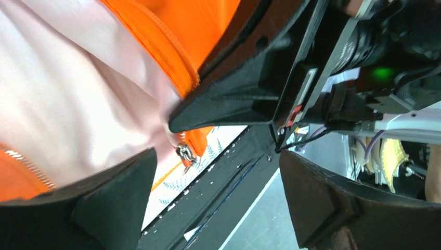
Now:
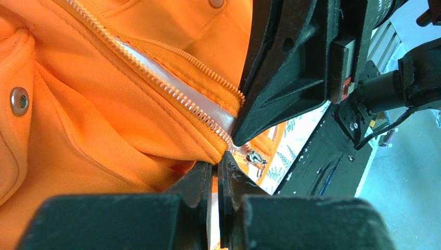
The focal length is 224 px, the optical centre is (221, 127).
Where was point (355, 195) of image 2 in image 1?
[263, 190]
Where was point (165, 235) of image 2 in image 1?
on the gripper
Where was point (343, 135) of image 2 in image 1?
[269, 137]
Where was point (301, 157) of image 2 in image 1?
[227, 151]
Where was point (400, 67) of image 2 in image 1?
[332, 91]
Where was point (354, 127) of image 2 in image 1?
[280, 133]
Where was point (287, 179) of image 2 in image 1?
[208, 170]
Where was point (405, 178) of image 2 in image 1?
hidden
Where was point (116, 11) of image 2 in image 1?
out of view
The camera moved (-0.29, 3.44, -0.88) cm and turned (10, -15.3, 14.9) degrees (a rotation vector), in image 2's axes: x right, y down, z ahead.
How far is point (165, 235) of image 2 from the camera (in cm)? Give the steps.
In image 1: it moves with the camera, so can't triangulate
Depth: about 3.1 cm
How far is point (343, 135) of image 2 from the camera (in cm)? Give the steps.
In image 1: (269, 137)
Lens distortion: small
Corrected for the turn = (269, 137) rotated by (-10, 15.3, -14.9) degrees = (345, 157)
Parallax in y = 157 - 135 = 22 px
Pixels from centre = 157 - 127 = 30 px
Depth = (focal length * move down - pixels from centre * move ahead) / parallax = (224 * 3.44 - 30 * (-0.88)) / 22 = (770.56 - (-26.4)) / 22 = 796.96 / 22 = 36.2 cm
